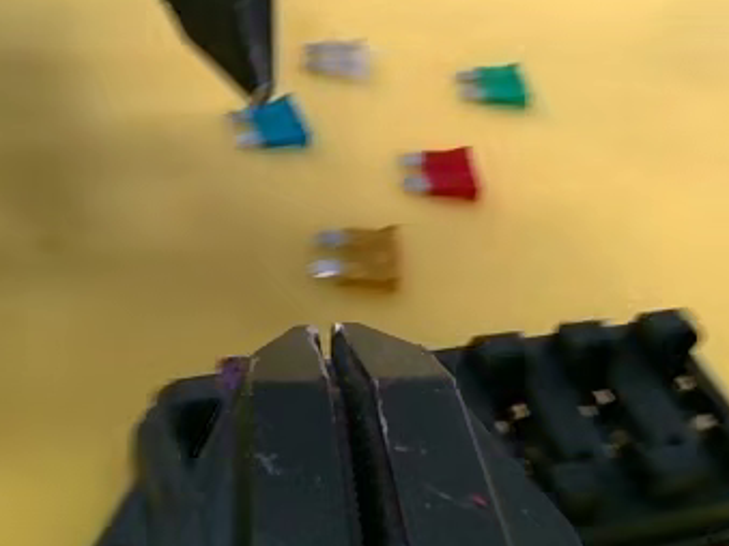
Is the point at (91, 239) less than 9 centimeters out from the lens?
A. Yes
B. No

B

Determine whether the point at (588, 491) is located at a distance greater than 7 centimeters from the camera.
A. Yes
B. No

A

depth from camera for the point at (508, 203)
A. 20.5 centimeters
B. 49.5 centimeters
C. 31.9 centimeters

A

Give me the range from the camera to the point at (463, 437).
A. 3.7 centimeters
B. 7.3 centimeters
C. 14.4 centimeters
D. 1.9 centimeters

B

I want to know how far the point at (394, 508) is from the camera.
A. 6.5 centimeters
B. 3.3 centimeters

A

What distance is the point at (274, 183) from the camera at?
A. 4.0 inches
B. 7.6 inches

B

